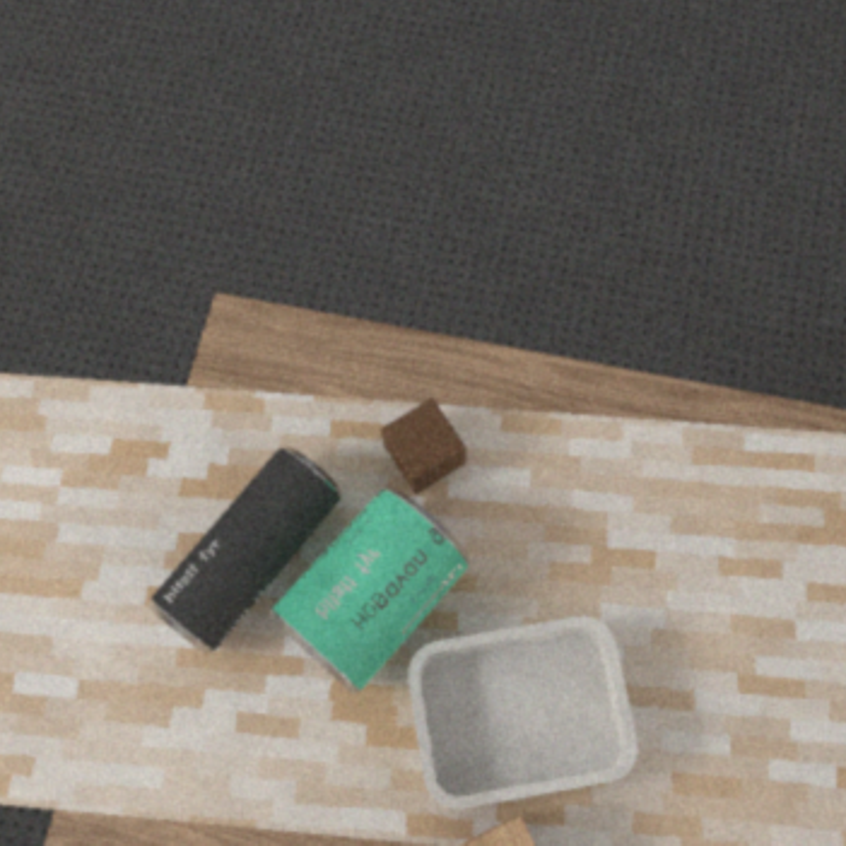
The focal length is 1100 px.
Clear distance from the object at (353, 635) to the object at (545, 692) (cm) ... 1.0 cm
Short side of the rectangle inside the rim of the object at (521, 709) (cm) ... 8.4 cm
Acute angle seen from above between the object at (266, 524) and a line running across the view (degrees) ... 52°
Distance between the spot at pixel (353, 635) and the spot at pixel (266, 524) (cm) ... 9.4 cm
